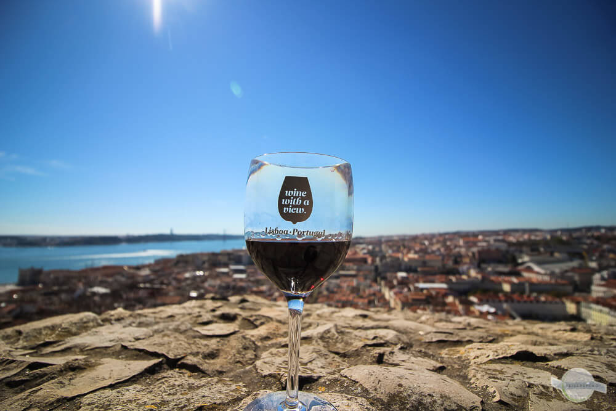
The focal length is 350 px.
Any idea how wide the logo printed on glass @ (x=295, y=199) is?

Roughly 2.5 centimeters.

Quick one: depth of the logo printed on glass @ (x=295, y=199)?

25.2 centimeters from the camera.

